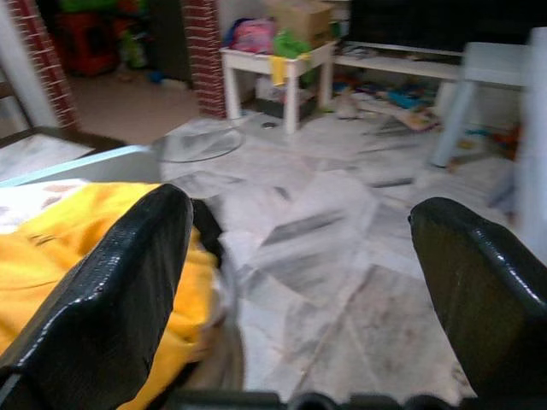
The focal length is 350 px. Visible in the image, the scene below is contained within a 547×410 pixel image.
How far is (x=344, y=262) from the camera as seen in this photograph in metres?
1.15

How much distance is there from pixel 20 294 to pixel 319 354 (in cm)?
80.8

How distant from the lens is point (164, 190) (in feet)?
0.30

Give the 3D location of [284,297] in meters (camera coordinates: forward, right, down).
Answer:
(1.057, 0.032, 0.283)

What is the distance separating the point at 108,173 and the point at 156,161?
0.07 metres

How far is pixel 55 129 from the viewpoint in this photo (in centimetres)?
106.4

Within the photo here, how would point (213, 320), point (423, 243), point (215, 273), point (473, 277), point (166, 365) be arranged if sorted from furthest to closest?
point (215, 273)
point (213, 320)
point (166, 365)
point (423, 243)
point (473, 277)

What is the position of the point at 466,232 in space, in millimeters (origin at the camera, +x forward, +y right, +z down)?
(76, 43, 6)

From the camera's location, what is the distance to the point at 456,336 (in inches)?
3.20

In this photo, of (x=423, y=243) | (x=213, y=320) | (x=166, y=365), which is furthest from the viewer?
(x=213, y=320)

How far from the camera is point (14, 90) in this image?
1020mm

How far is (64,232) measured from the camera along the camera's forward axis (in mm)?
301

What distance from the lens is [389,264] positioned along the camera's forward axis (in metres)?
1.14

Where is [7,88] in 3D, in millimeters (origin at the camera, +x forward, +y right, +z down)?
(1015, -786, -347)

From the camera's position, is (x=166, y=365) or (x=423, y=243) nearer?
(x=423, y=243)

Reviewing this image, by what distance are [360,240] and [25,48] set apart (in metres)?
1.26

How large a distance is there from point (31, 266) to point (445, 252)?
0.978 feet

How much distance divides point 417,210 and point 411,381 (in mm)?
925

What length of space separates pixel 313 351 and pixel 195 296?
74.1 cm

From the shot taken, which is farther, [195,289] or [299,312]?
[299,312]

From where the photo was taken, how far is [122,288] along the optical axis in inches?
2.39

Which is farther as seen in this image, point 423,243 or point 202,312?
point 202,312

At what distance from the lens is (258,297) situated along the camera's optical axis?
1060 mm
